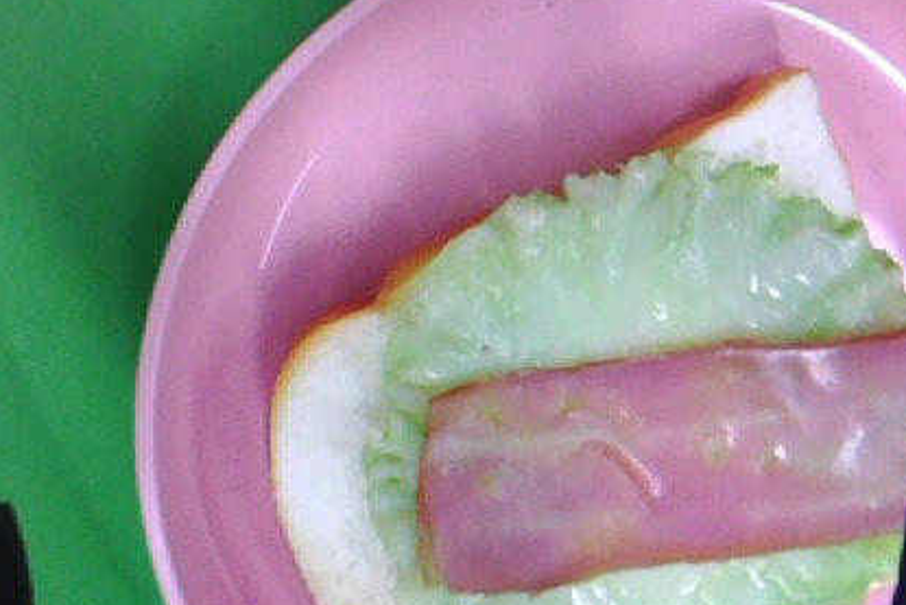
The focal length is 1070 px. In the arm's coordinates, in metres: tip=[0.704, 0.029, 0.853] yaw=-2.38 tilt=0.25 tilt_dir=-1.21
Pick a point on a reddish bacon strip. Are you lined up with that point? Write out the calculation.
Reddish bacon strip: at (725, 451)
Going straight down, the gripper lands at: (409, 396)
Gap right in the picture ≈ 0.062 m
Gap up in the picture ≈ -0.011 m
Picture right, in the arm's axes = (cos(yaw), sin(yaw)) = (cos(-2.38), sin(-2.38)) = (-0.724, -0.690)
Picture up, in the arm's axes = (-sin(yaw), cos(yaw)) = (0.690, -0.724)
Move = gap right × picture right + gap up × picture up = 0.062 × (-0.724, -0.690) + (-0.011) × (0.690, -0.724) = (-0.052, -0.035) m
Goal = tip + move = (0.704, 0.029) + (-0.052, -0.035) = (0.652, -0.006) m
Distance to move = √((-0.052)² + (-0.035)²) = 0.063 m
Lined up (within 0.02 m)? 0.063 ≥ 0.02, so no
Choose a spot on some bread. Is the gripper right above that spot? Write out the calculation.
Bread: at (776, 127)
Going straight down, the gripper lands at: (409, 396)
Gap right in the picture ≈ 0.072 m
Gap up in the picture ≈ 0.052 m
Picture right, in the arm's axes = (cos(yaw), sin(yaw)) = (cos(-2.38), sin(-2.38)) = (-0.724, -0.690)
Picture up, in the arm's axes = (-sin(yaw), cos(yaw)) = (0.690, -0.724)
Move = gap right × picture right + gap up × picture up = 0.072 × (-0.724, -0.690) + 0.052 × (0.690, -0.724) = (-0.016, -0.087) m
Goal = tip + move = (0.704, 0.029) + (-0.016, -0.087) = (0.688, -0.058) m
Distance to move = √((-0.016)² + (-0.087)²) = 0.088 m
Lined up (within 0.02 m)? 0.088 ≥ 0.02, so no
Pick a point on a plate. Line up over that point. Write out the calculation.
Plate: at (533, 51)
Going straight down, the gripper lands at: (409, 396)
Gap right in the picture ≈ 0.026 m
Gap up in the picture ≈ 0.066 m
Picture right, in the arm's axes = (cos(yaw), sin(yaw)) = (cos(-2.38), sin(-2.38)) = (-0.724, -0.690)
Picture up, in the arm's axes = (-sin(yaw), cos(yaw)) = (0.690, -0.724)
Move = gap right × picture right + gap up × picture up = 0.026 × (-0.724, -0.690) + 0.066 × (0.690, -0.724) = (0.027, -0.066) m
Goal = tip + move = (0.704, 0.029) + (0.027, -0.066) = (0.731, -0.037) m
Distance to move = √(0.027² + (-0.066)²) = 0.071 m
Lined up before the move (within 0.02 m)? 0.071 ≥ 0.02, so no
